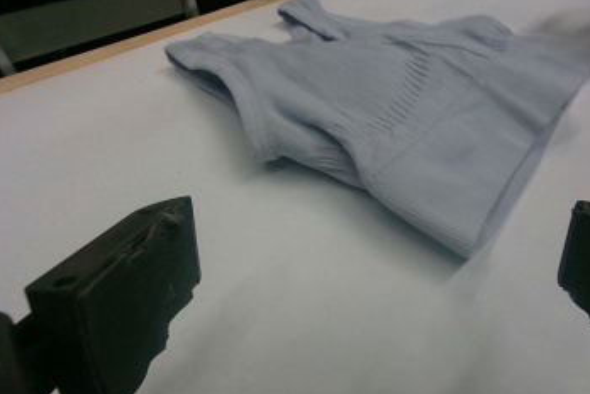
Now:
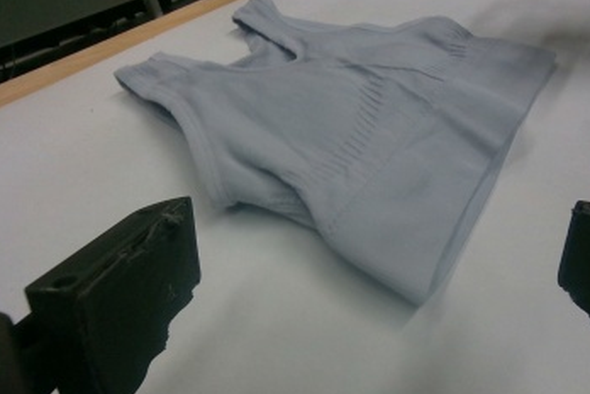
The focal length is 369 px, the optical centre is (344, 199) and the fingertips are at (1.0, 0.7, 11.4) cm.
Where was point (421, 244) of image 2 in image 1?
[466, 204]
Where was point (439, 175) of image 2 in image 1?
[484, 145]
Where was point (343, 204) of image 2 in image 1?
[388, 158]
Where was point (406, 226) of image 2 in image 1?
[451, 186]
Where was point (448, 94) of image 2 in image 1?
[494, 71]
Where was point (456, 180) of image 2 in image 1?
[501, 152]
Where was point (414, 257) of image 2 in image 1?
[460, 213]
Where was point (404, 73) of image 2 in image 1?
[450, 50]
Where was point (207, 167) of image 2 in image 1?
[253, 119]
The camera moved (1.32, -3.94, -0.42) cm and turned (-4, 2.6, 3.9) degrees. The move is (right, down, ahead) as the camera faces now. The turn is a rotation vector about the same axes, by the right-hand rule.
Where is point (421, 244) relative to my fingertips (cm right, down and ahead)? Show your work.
Match in image 1: (466, 204)
Lens distortion: small
Corrected for the turn = (466, 204) rotated by (4, -2.6, -3.9) degrees = (447, 171)
Shift in y = 171 - 244 = -73 px
Pixels from centre = 171 - 199 = -28 px
Depth = (focal length * move down - pixels from centre * move ahead) / shift = (369 * (-3.94) - (-28) * (-0.42)) / (-73) = (-1453.86 - 11.76) / (-73) = -1465.62 / (-73) = 20.1 cm
Right of the camera = (x - centre x) * depth / focal length = (421 - 344) * 20.1 / 369 = 4.2 cm
Down from the camera = (y - centre y) * depth / focal length = (244 - 199) * 20.1 / 369 = 2.5 cm
Offset = (right, down, depth) - fingertips = (4.2, 2.5, 20.1) - (1.0, 0.7, 11.4) = (3.2, 1.8, 8.7) cm
Is that point where the fingertips would close? no
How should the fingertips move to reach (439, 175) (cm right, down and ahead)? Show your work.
Match in image 1: (484, 145)
Lens distortion: small
Corrected for the turn = (484, 145) rotated by (4, -2.6, -3.9) degrees = (462, 111)
Shift in y = 111 - 175 = -64 px
Pixels from centre = 111 - 199 = -88 px
Depth = (focal length * move down - pixels from centre * move ahead) / shift = (369 * (-3.94) - (-88) * (-0.42)) / (-64) = (-1453.86 - 36.96) / (-64) = -1490.82 / (-64) = 23.3 cm
Right of the camera = (x - centre x) * depth / focal length = (439 - 344) * 23.3 / 369 = 6.0 cm
Down from the camera = (y - centre y) * depth / focal length = (175 - 199) * 23.3 / 369 = -1.5 cm
Offset = (right, down, depth) - fingertips = (6.0, -1.5, 23.3) - (1.0, 0.7, 11.4) = (5.0, -2.2, 11.9) cm
Is that point where the fingertips would close? no
